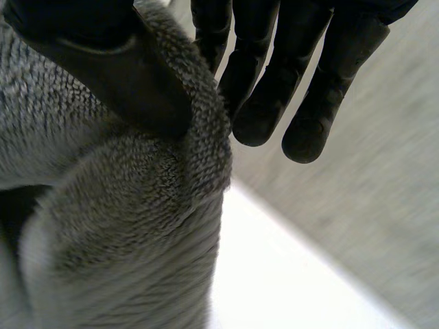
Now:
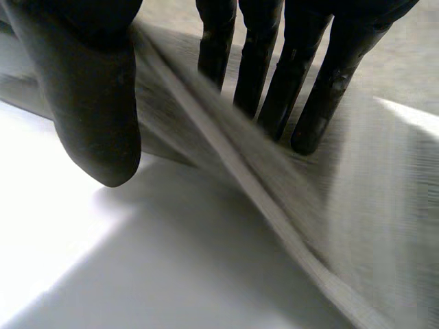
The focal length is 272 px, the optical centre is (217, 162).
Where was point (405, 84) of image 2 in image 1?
[365, 272]
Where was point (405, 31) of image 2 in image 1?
[371, 229]
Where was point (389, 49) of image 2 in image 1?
[357, 238]
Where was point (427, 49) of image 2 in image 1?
[386, 251]
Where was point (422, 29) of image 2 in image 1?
[384, 234]
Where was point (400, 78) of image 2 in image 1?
[362, 265]
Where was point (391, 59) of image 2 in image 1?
[357, 247]
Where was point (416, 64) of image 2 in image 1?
[376, 259]
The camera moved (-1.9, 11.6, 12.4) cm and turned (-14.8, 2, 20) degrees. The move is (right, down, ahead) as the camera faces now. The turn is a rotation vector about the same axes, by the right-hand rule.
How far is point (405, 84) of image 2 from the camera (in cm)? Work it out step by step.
In image 1: (365, 272)
Lens distortion: small
Corrected for the turn = (365, 272) rotated by (14.8, -2, -20) degrees = (362, 146)
Parallax in y = 146 − 84 = 62 px
Pixels from centre = 146 − 162 = -16 px
Depth = (focal length × move down − pixels from centre × move ahead) / parallax = (272 × 11.6 − (-16) × 12.4) / 62 = (3155.2 − (-198.4)) / 62 = 3353.6 / 62 = 54.1 cm
